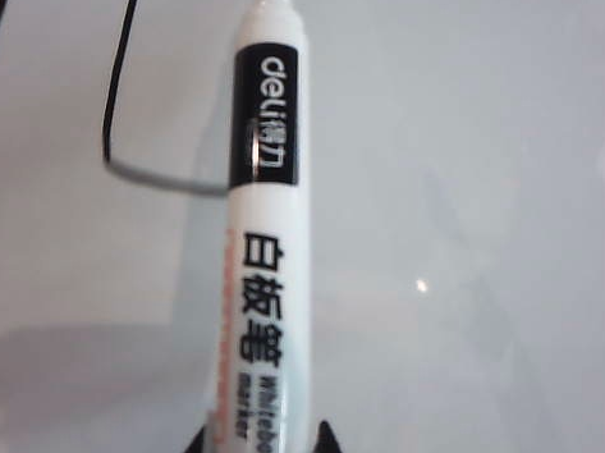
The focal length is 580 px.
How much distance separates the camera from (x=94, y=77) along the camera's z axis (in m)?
0.17

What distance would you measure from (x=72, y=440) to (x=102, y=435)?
0.01 meters

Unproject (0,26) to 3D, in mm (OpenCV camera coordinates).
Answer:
(-88, -59, 172)

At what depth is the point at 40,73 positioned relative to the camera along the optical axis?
0.18 metres

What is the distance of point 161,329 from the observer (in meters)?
0.21

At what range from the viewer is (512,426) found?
195 millimetres

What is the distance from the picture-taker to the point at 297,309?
9.8cm

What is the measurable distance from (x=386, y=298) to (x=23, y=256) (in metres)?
0.13

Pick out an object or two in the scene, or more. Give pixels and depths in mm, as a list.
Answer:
- marker pen (260, 210): 100 mm

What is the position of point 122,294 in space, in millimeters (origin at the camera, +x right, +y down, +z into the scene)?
(-63, 24, 206)

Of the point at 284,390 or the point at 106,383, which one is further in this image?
the point at 106,383

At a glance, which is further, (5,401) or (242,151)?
(5,401)

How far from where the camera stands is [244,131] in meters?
0.10

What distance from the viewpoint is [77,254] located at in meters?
0.20

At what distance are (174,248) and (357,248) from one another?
0.06 metres

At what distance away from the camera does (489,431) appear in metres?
0.20

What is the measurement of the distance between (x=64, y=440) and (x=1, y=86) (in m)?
0.14

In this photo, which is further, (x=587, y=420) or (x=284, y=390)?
(x=587, y=420)
